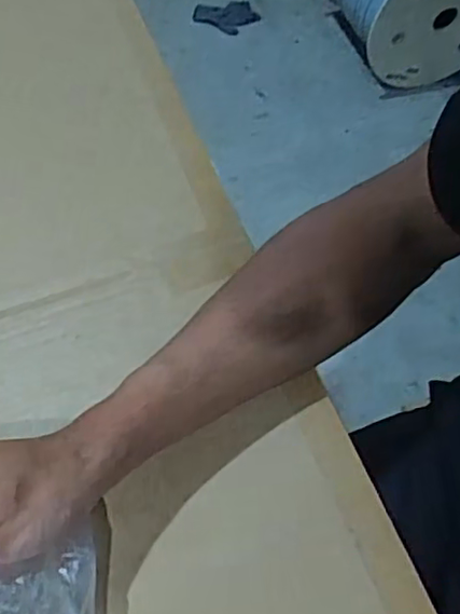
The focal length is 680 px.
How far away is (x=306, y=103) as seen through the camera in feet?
5.188

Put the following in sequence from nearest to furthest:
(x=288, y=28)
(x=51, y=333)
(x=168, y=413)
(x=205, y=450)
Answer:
(x=168, y=413) < (x=205, y=450) < (x=51, y=333) < (x=288, y=28)

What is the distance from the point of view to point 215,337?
390 mm

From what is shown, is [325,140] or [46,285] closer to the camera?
[46,285]

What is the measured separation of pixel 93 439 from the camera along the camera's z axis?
357 mm

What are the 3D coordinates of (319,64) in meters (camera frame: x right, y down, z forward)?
(0.210, -0.575, 1.640)

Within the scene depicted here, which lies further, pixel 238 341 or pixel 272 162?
pixel 272 162

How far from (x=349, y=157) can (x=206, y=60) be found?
435mm

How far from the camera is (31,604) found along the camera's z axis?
0.326 metres

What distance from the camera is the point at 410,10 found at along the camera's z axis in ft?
4.697

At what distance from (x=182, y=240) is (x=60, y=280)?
94 millimetres

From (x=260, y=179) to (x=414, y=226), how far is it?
3.480 feet

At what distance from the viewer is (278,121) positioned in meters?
1.562

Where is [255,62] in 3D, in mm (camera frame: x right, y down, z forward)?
(61, -589, 1653)

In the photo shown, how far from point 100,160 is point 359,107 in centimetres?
114.1

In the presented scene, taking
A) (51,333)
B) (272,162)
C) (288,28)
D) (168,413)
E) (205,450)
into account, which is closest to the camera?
(168,413)

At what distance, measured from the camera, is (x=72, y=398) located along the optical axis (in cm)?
44.3

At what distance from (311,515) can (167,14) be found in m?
1.479

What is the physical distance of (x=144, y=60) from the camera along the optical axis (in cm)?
59.2

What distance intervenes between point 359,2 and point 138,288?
1.242 meters

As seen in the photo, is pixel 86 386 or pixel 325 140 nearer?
pixel 86 386

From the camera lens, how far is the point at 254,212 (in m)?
1.441

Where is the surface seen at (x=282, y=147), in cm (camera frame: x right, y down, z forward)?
(11.4, -35.1, 151.3)
